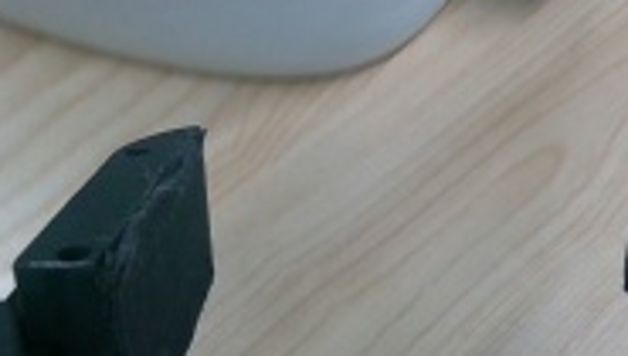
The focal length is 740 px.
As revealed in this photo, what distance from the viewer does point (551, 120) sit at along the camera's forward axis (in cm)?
18.7

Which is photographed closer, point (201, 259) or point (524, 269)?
point (201, 259)

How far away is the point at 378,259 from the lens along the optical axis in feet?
0.562

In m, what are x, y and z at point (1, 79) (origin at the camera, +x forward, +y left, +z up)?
(0.198, 0.081, 0.025)

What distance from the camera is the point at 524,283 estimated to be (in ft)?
0.548

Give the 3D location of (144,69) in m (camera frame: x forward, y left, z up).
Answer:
(0.199, 0.044, 0.028)

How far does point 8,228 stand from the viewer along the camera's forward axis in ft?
0.585

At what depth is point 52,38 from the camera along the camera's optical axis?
204 mm

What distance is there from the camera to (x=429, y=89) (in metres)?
0.193

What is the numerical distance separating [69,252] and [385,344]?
98 mm

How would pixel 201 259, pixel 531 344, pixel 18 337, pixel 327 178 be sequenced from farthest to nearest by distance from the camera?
pixel 327 178
pixel 531 344
pixel 201 259
pixel 18 337

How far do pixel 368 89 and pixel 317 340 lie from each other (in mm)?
68

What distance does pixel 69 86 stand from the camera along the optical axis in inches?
7.75

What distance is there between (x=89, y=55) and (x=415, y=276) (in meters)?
0.105

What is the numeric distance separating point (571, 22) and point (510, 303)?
0.282ft

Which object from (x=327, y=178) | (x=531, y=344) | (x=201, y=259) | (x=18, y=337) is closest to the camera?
(x=18, y=337)

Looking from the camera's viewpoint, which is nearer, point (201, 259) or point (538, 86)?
point (201, 259)

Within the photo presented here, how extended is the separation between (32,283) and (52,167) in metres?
0.117

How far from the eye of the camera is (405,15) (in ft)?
0.613

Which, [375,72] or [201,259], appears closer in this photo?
[201,259]

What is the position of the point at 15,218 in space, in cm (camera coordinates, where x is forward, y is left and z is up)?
(17.9, 7.0, -1.0)

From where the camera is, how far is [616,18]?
0.202m
